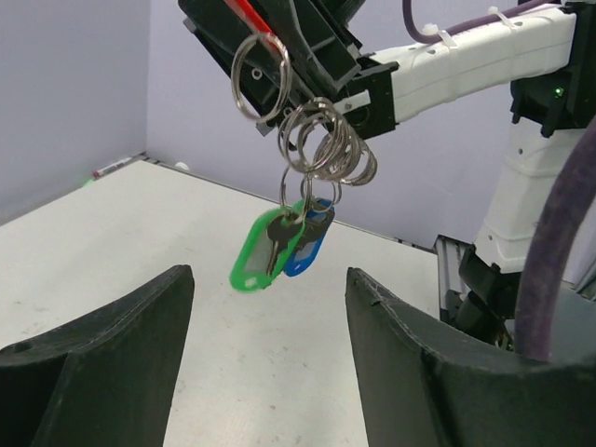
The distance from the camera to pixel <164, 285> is 11.7 cm.
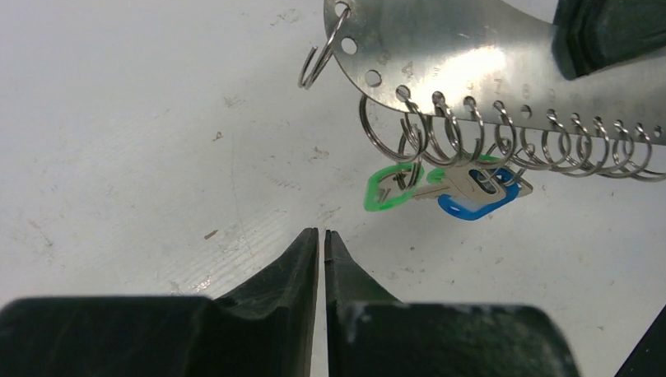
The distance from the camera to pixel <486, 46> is 10.0 cm.
